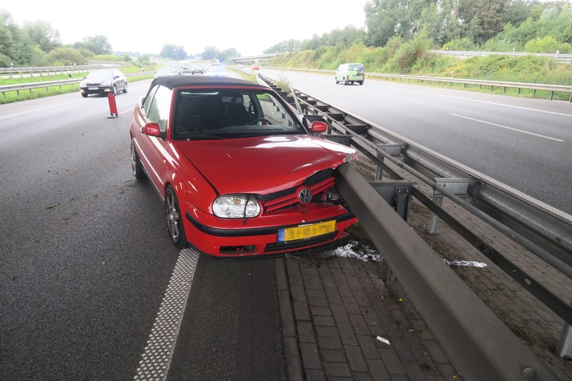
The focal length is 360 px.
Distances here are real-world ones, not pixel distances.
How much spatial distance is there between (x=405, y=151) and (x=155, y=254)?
9.66 ft

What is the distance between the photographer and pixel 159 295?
2994 millimetres

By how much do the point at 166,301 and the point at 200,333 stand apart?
1.64 ft

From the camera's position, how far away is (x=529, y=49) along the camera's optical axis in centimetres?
3341

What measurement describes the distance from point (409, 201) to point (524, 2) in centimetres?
6167

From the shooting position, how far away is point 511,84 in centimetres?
2012

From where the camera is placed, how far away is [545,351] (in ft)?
7.98

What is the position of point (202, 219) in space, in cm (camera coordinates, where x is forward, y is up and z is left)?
(296, -24, 68)

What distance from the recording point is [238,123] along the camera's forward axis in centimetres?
425

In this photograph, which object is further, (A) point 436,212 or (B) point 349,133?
(B) point 349,133

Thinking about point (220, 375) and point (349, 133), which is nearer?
point (220, 375)

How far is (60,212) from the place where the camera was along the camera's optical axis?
459cm

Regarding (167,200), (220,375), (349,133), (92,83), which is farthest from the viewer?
(92,83)

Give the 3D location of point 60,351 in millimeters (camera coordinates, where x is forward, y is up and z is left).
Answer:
(2346, -1040, 1459)

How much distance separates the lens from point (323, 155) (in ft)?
11.1

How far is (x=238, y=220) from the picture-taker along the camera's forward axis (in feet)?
9.52

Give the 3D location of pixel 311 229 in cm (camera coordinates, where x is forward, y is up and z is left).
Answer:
(305, -32, -21)

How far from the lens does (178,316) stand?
2734 millimetres

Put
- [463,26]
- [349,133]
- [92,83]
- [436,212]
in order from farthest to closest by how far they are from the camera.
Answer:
[463,26] > [92,83] > [349,133] > [436,212]

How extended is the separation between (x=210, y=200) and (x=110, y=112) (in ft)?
38.6

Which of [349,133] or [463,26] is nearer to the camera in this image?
[349,133]

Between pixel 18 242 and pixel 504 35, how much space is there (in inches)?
2067

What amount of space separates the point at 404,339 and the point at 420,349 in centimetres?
12
